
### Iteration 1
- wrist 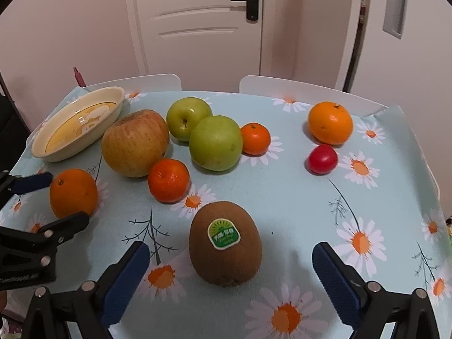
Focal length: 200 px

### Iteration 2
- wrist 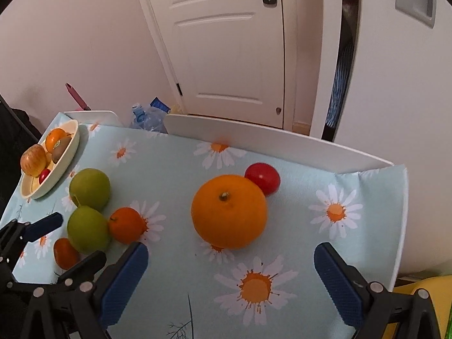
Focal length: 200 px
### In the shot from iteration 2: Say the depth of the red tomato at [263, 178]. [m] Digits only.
0.170

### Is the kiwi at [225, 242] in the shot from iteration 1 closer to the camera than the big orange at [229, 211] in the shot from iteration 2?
Yes.

